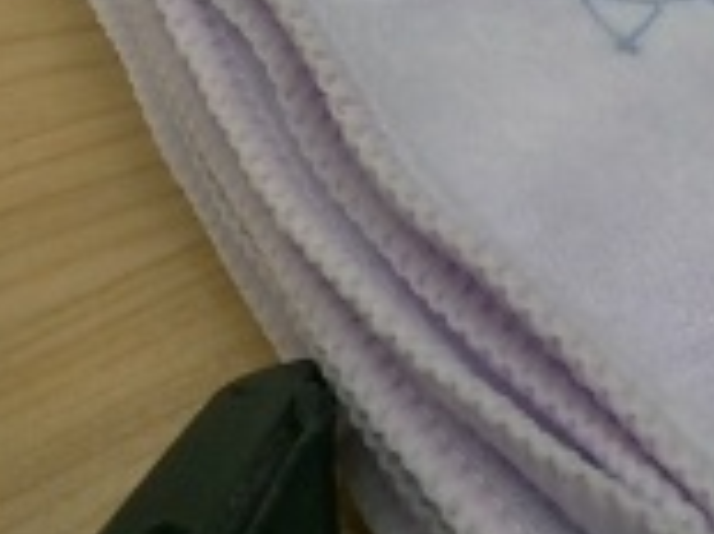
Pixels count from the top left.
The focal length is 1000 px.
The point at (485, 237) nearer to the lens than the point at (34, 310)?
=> yes
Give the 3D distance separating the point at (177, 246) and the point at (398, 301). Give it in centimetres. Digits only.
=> 4.8
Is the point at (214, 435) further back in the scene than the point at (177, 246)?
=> no
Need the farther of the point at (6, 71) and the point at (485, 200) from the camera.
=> point at (6, 71)
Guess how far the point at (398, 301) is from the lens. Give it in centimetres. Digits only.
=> 8.6
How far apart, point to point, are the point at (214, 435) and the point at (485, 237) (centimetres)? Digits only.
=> 2.7
